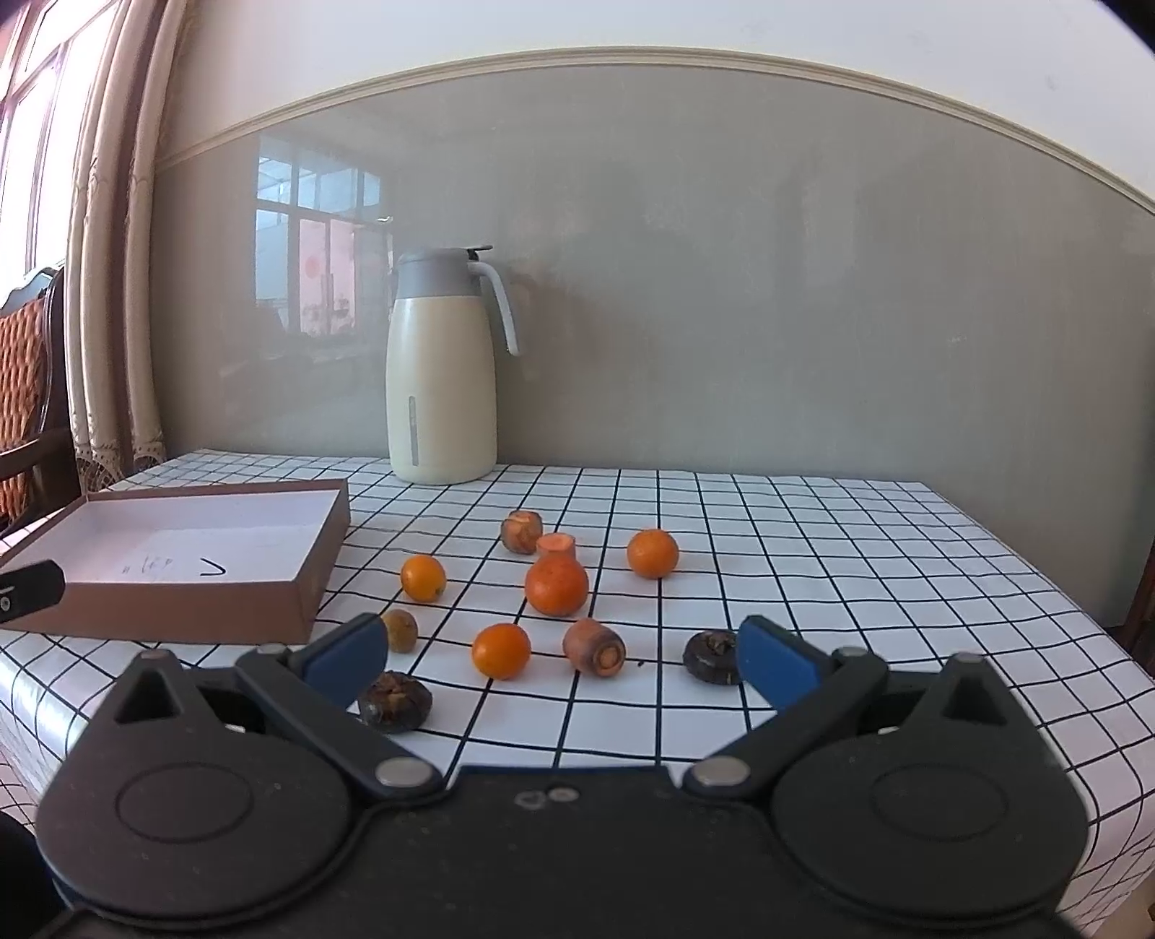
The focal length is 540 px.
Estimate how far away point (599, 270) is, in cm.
62.8
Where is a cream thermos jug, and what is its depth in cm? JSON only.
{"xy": [441, 369], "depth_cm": 57.5}
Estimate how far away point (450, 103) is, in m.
0.582
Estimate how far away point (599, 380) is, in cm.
66.8
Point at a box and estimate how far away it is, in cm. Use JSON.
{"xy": [319, 584], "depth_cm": 36.1}
